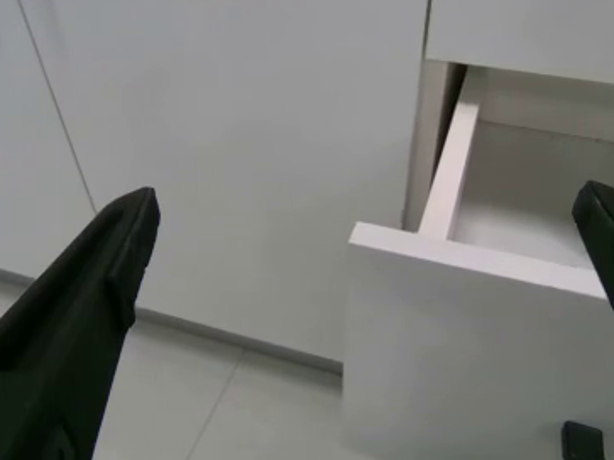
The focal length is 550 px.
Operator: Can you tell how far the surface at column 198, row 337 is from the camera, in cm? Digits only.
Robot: 82.9
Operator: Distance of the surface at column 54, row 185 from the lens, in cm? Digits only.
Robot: 66.1
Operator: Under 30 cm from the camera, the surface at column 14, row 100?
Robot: no
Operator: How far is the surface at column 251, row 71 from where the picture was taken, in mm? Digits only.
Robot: 485
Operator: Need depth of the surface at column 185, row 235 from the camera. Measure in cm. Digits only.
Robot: 63.9
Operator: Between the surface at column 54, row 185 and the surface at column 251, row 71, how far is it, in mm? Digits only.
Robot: 314
